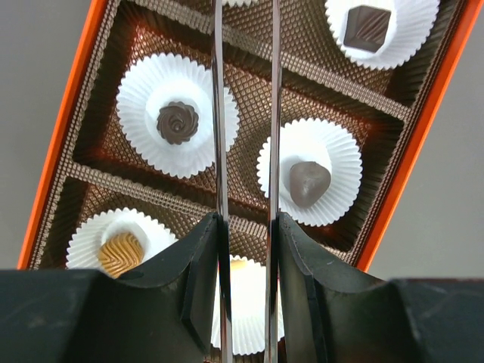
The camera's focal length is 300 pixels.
> Pushing the frilled white paper cup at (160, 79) leftward: does that bring it nearer the image centre?
no
> Which way should a virtual pan shift the view, right or left, so that the frilled white paper cup drifts toward the edge?
right
